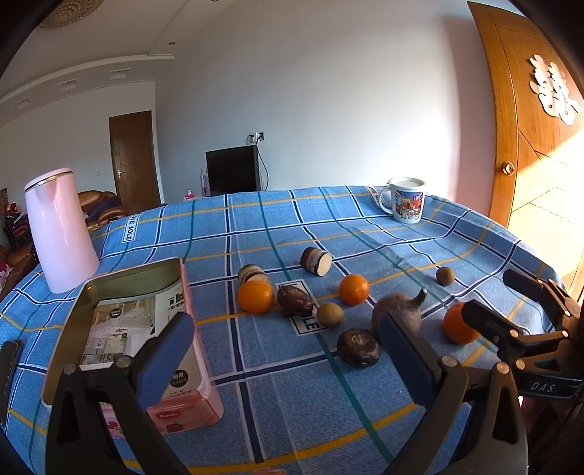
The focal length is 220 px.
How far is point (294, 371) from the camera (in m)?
0.163
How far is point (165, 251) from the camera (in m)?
0.385
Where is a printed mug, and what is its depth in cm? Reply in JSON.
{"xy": [406, 190], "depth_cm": 43.6}
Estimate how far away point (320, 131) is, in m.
1.326
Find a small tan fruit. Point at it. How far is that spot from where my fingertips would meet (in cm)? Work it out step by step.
Where the fingertips would meet: pixel (285, 308), depth ~ 13.1 cm
Small tan fruit: pixel (329, 314), depth ~ 20.3 cm
Ahead = object depth - fingertip depth = 20.3 - 13.1 = 7.2 cm
Right of the fingertips ~ 4.2 cm
Down from the fingertips ~ 2.6 cm
Distance = sqrt(ahead**2 + right**2 + down**2) = sqrt(7.2**2 + 4.2**2 + 2.6**2) = 8.7 cm
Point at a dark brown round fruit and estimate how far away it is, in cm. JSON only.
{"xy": [357, 345], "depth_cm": 16.0}
